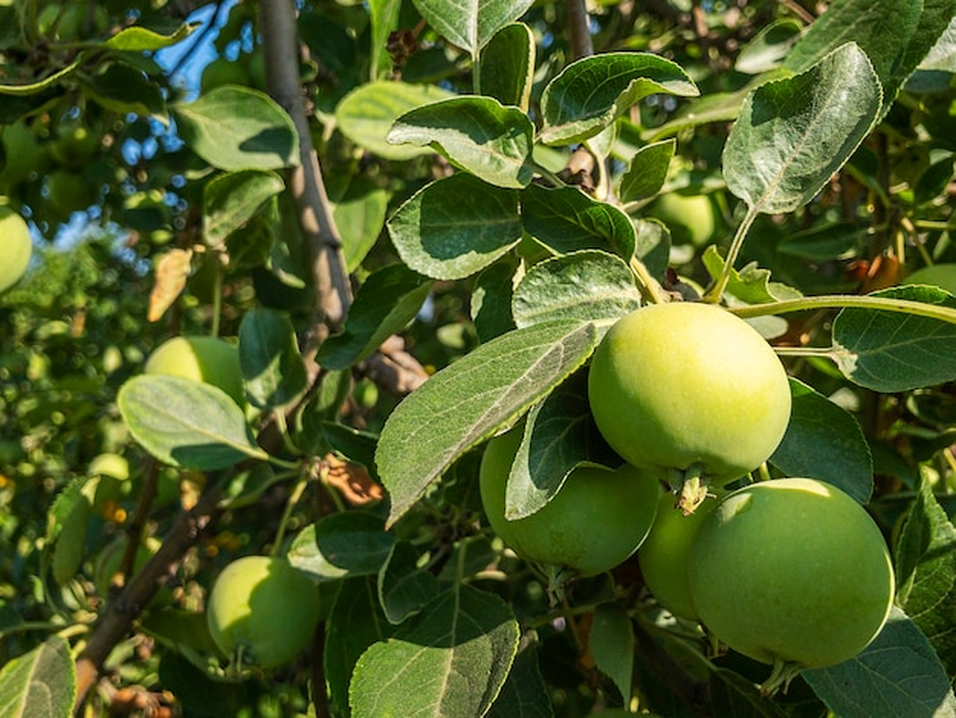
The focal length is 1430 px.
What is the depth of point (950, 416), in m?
0.62
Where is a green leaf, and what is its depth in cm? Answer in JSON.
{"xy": [474, 404], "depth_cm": 39.9}
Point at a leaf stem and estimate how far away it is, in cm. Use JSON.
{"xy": [730, 258], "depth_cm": 44.9}
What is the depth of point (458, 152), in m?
0.45
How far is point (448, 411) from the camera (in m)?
0.40
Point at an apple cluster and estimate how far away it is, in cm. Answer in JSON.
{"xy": [704, 529], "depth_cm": 43.0}
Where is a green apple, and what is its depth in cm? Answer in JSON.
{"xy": [689, 394], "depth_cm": 39.5}
